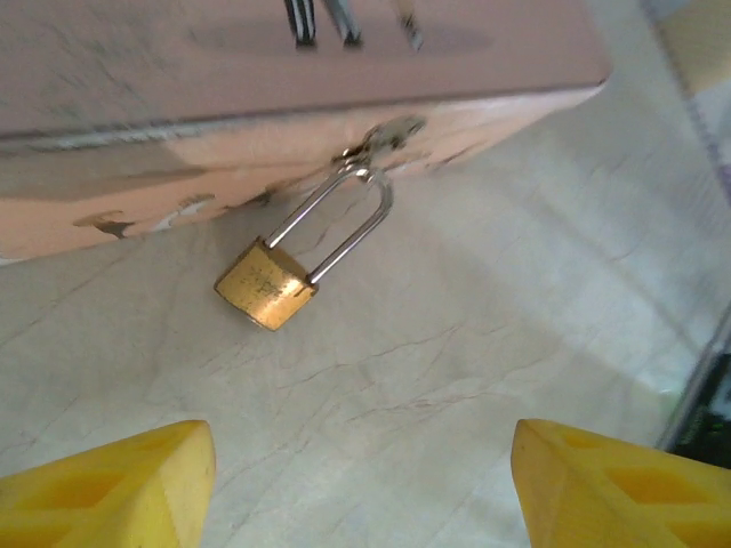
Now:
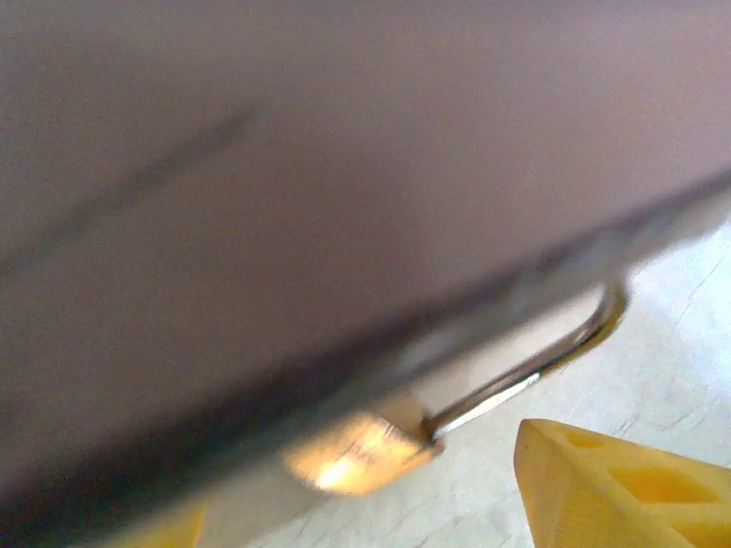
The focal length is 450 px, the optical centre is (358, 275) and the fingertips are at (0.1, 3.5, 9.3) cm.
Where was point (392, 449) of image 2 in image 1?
[287, 284]
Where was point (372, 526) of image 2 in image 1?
[282, 358]
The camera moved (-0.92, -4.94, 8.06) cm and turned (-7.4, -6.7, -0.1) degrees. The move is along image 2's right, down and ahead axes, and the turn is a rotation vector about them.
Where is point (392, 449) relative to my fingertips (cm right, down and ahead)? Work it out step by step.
In image 1: (287, 284)
Lens distortion: small
With the camera's turn undone = (287, 284) rotated by (7.4, 6.7, 0.1) degrees = (340, 226)
Disparity in y = 226 - 449 = -223 px
Pixels from centre = 226 - 275 = -49 px
Depth = (focal length · move down - pixels from centre · move ahead) / disparity = (450 · (-4.94) - (-49) · 8.06) / (-223) = (-2223 - (-394.94)) / (-223) = -1828.06 / (-223) = 8.2 cm
Right of the camera = (x - centre x) · depth / focal length = (392 - 358) · 8.2 / 450 = 0.6 cm
Down from the camera = (y - centre y) · depth / focal length = (449 - 275) · 8.2 / 450 = 3.2 cm
Offset = (right, down, depth) - fingertips = (0.6, 3.2, 8.2) - (0.1, 3.5, 9.3) = (0.5, -0.3, -1.1) cm
Between the fingers? yes
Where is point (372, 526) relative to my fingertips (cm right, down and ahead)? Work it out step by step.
In image 1: (282, 358)
Lens distortion: small
With the camera's turn undone = (282, 358) rotated by (7.4, 6.7, 0.1) degrees = (336, 298)
Disparity in y = 298 - 526 = -228 px
Pixels from centre = 298 - 275 = 23 px
Depth = (focal length · move down - pixels from centre · move ahead) / disparity = (450 · (-4.94) - 23 · 8.06) / (-228) = (-2223 - 185.38) / (-228) = -2408.38 / (-228) = 10.6 cm
Right of the camera = (x - centre x) · depth / focal length = (372 - 358) · 10.6 / 450 = 0.3 cm
Down from the camera = (y - centre y) · depth / focal length = (526 - 275) · 10.6 / 450 = 5.9 cm
Offset = (right, down, depth) - fingertips = (0.3, 5.9, 10.6) - (0.1, 3.5, 9.3) = (0.2, 2.4, 1.3) cm
Between the fingers? no
